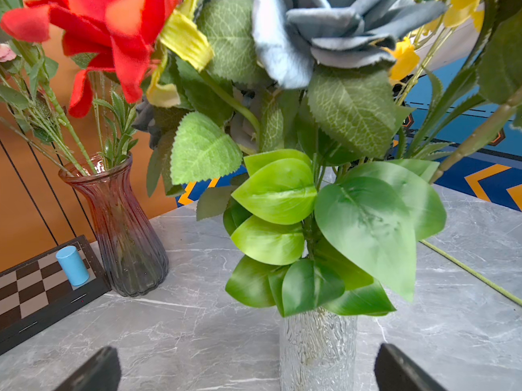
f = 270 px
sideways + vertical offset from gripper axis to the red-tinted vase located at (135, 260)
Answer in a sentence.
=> It's 18.6 centimetres left and 18.4 centimetres down in the gripper's frame.
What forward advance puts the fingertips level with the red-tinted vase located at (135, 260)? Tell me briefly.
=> About 29.4 centimetres.
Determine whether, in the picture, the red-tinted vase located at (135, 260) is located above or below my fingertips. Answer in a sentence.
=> The red-tinted vase located at (135, 260) appears above the fingertips in the picture.
